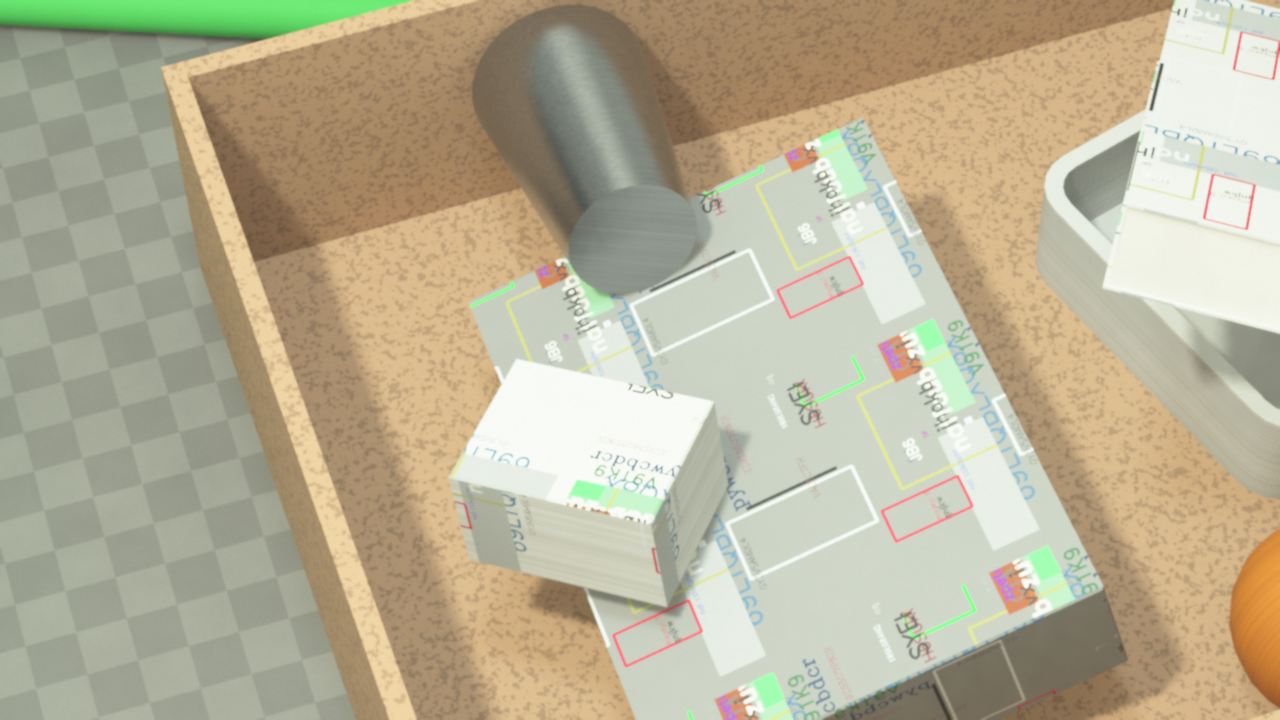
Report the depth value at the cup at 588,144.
1.22 m.

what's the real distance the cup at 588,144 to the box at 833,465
0.15 m.

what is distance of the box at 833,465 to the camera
1.17 m.

